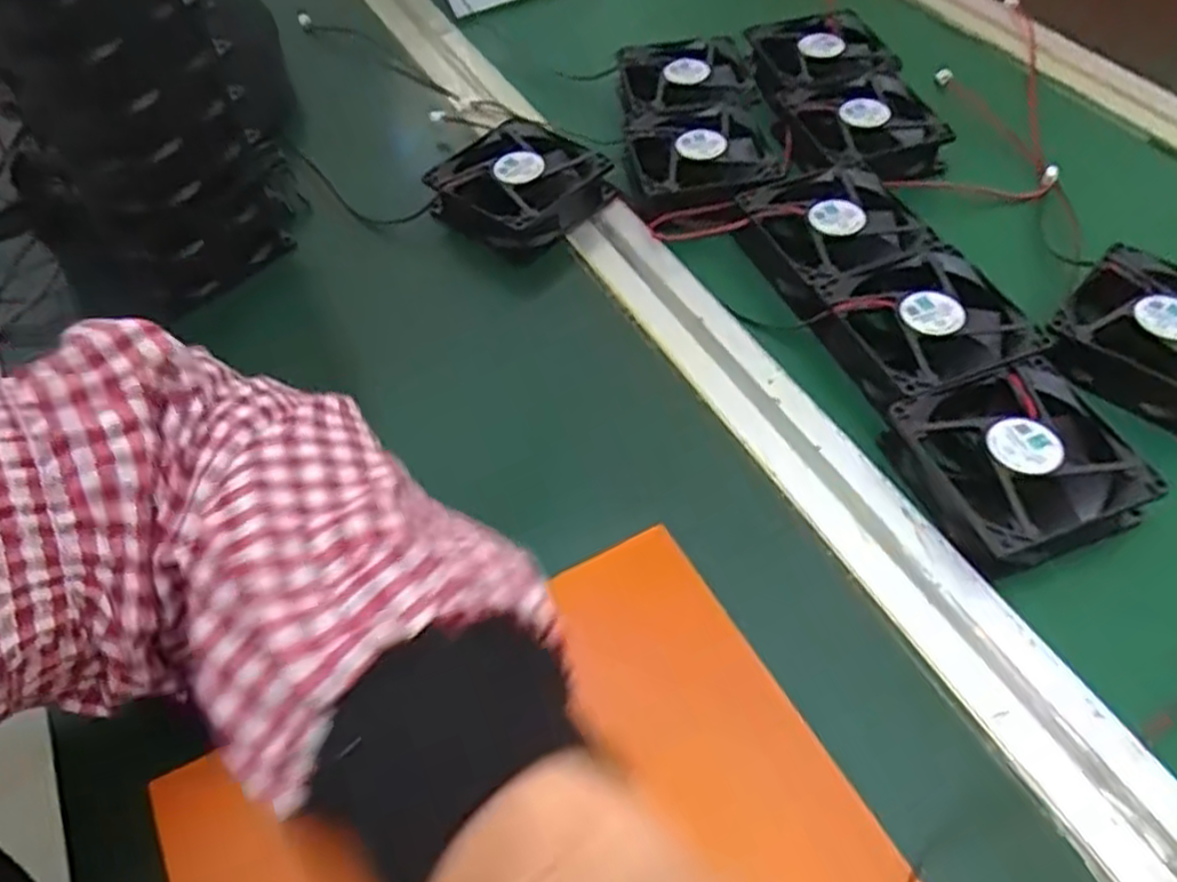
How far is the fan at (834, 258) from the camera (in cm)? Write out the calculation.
Opposite edges: (757, 268), (889, 190)
True size ≈ 8.2 cm
Size in the image = √((889 − 757)² + (268 − 190)²) = 153 px
Focal length ≈ 840 px
Distance from the camera = focal length × true size / size in the image = 840 × 8.2 / 153 = 45.0 cm
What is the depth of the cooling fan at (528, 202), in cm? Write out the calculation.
Opposite edges: (454, 229), (582, 145)
True size ≈ 8.8 cm
Size in the image = √((582 − 454)² + (229 − 145)²) = 153 px
Distance from the camera = focal length × true size / size in the image = 840 × 8.8 / 153 = 48.3 cm
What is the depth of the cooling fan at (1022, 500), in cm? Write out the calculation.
Opposite edges: (877, 439), (1166, 491)
True size ≈ 12.4 cm
Size in the image = √((1166 − 877)² + (491 − 439)²) = 294 px
Distance from the camera = focal length × true size / size in the image = 840 × 12.4 / 294 = 35.4 cm
